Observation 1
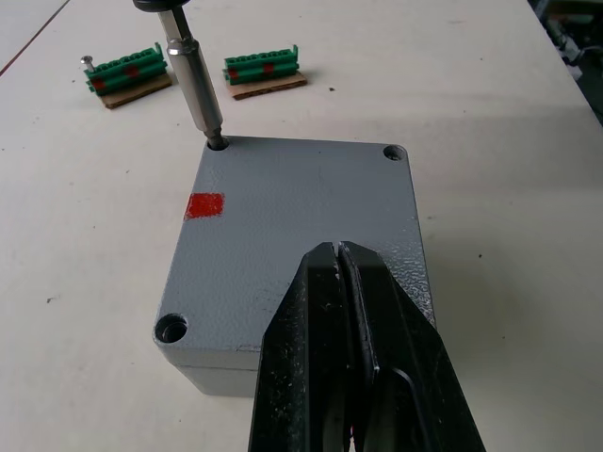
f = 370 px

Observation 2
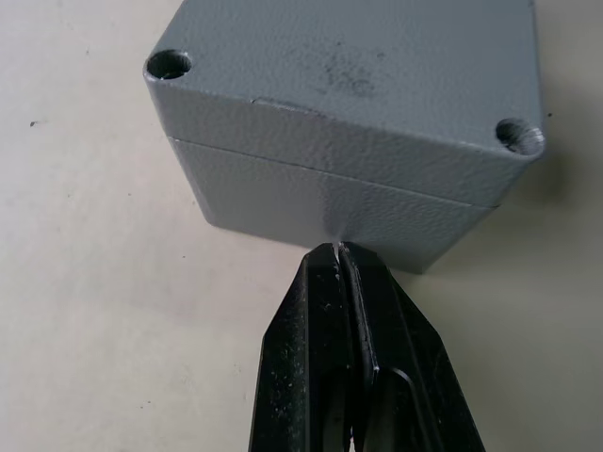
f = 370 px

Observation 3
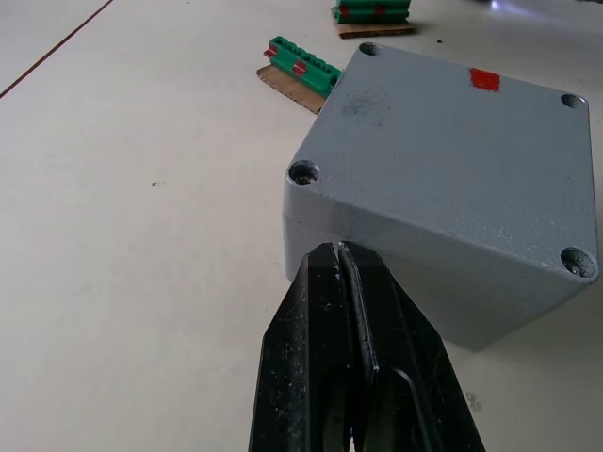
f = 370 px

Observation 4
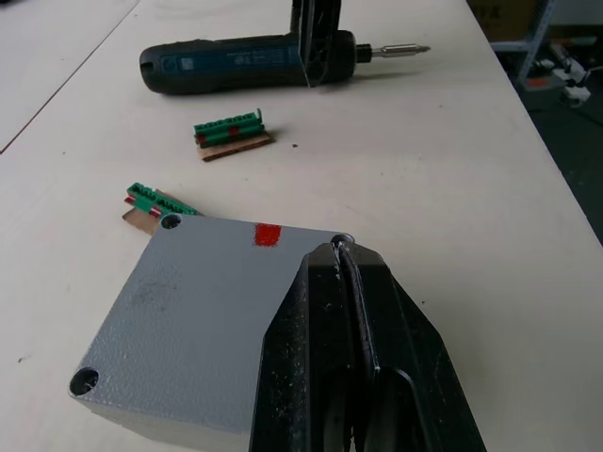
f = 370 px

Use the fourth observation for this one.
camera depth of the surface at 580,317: 7 inches
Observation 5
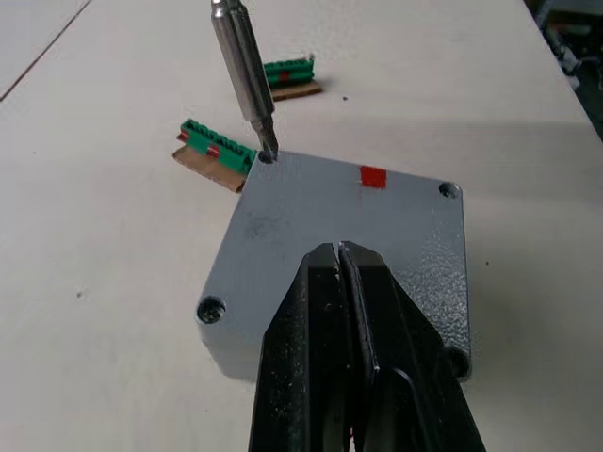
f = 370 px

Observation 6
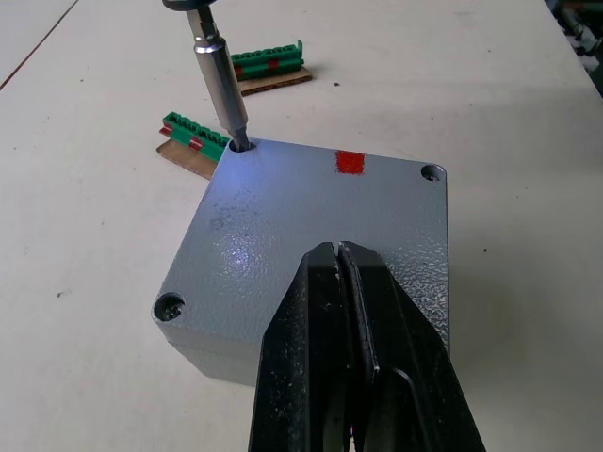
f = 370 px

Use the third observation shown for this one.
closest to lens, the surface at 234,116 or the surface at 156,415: the surface at 156,415
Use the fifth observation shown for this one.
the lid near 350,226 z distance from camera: 5 inches
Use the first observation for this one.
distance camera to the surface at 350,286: 3 inches
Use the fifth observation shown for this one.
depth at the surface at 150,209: 7 inches
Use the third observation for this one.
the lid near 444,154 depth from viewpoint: 4 inches
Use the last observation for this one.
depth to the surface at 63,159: 8 inches
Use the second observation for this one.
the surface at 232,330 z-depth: 4 inches
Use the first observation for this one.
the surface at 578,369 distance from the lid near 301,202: 5 inches
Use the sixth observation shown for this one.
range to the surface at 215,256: 4 inches
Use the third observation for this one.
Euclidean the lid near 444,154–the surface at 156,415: 5 inches
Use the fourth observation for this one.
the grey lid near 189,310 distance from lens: 5 inches
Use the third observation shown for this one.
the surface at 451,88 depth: 5 inches
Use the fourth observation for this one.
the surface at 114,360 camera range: 4 inches
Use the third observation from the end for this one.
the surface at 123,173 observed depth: 10 inches
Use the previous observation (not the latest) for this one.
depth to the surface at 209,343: 4 inches
